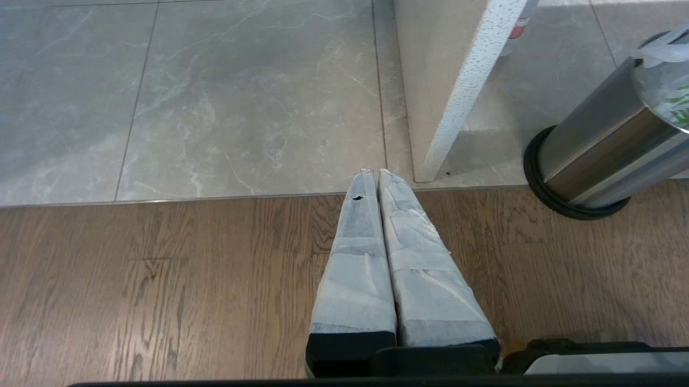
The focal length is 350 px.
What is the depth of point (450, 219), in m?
0.778
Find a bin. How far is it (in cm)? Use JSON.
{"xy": [597, 145], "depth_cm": 61.3}
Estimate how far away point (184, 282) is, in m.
0.738
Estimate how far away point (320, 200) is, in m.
0.798
